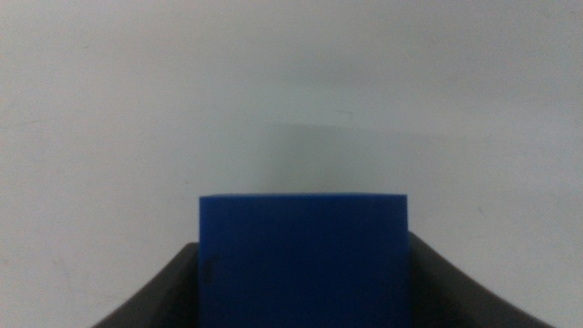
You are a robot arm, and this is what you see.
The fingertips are 8.0 inches off the table.
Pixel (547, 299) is 0.0 inches above the table.
